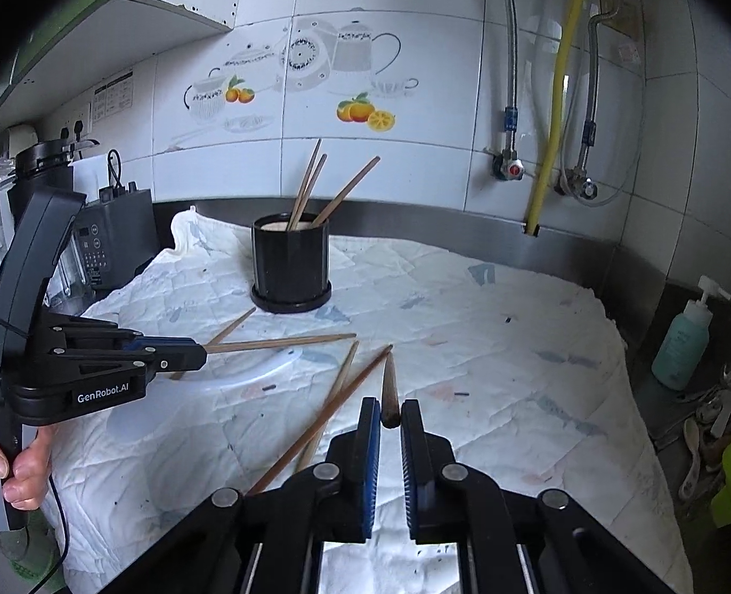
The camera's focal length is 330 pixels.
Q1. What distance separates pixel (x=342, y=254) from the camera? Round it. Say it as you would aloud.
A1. fifty-six centimetres

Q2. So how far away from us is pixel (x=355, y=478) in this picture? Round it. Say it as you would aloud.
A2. seven centimetres

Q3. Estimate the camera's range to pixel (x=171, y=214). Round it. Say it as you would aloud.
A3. fifty-eight centimetres

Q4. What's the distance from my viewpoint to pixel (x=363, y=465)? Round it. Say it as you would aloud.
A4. eight centimetres

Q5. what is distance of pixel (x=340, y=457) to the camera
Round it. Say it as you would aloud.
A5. nine centimetres

